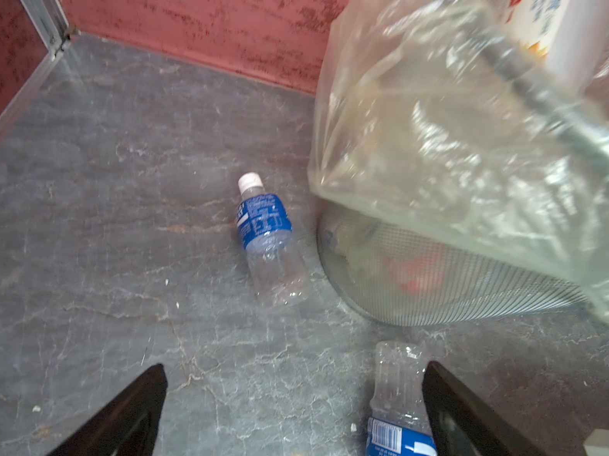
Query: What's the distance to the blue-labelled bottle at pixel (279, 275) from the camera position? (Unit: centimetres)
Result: About 33.7cm.
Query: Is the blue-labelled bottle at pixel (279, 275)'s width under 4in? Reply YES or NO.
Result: YES
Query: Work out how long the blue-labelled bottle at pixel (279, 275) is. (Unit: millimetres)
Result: 165mm.
